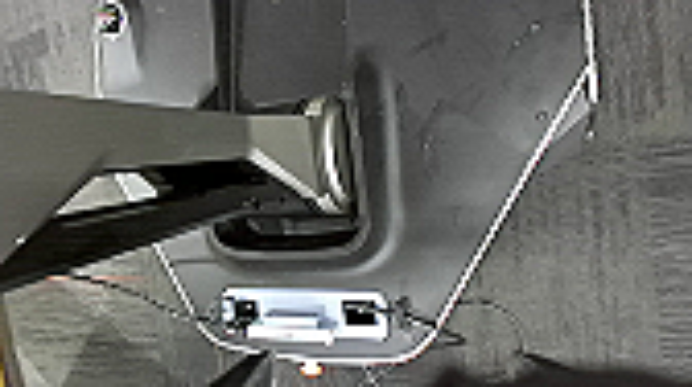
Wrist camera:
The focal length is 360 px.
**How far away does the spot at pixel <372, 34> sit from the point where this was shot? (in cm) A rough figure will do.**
~41 centimetres

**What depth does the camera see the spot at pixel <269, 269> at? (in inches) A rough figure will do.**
~18 inches

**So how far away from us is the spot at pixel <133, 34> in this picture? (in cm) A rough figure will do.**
~53 centimetres

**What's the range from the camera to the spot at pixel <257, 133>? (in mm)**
~306 millimetres

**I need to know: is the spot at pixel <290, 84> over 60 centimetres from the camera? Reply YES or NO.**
NO

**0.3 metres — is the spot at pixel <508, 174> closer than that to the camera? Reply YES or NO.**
NO

